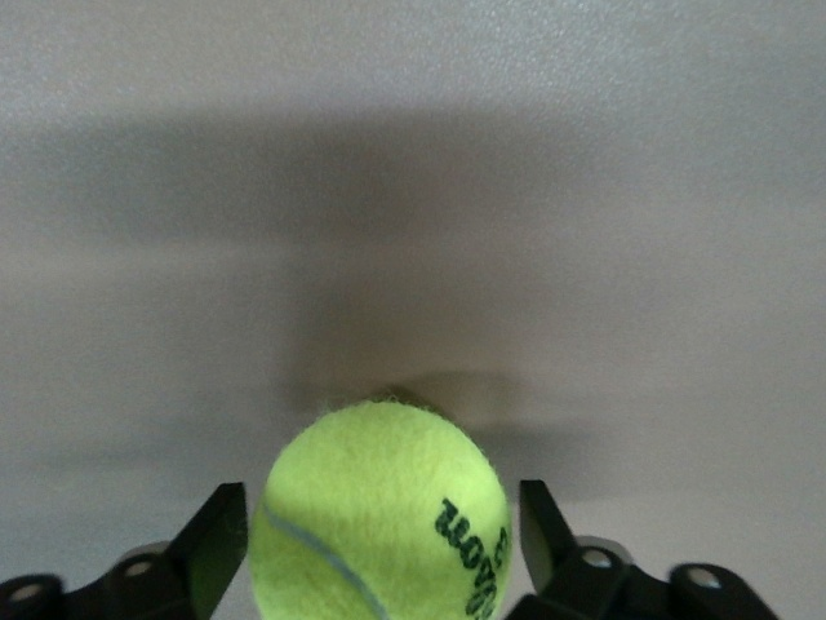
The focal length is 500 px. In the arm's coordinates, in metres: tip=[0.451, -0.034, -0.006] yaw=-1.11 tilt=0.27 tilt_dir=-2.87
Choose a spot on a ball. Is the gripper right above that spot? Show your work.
Ball: pixel (382, 514)
Where the gripper would land: (383, 490)
Error right in the picture ≈ 0.006 m
Error up in the picture ≈ 0.035 m (as if seen from straight overhead; perspective puts the point's pixel below the landing spot)
Picture right, in the arm's axes = (cos(yaw), sin(yaw)) = (cos(-1.11), sin(-1.11)) = (0.445, -0.896)
Picture up, in the arm's axes = (-sin(yaw), cos(yaw)) = (0.896, 0.445)
Move = error right × picture right + error up × picture up = 0.006 × (0.445, -0.896) + 0.035 × (0.896, 0.445) = (0.034, 0.010) m
Goal = tip + move = (0.451, -0.034) + (0.034, 0.010) = (0.485, -0.024) m
Length of the move = √(0.034² + 0.010²) = 0.035 m
Lined up (within 0.02 m)? 0.035 ≥ 0.02, so no
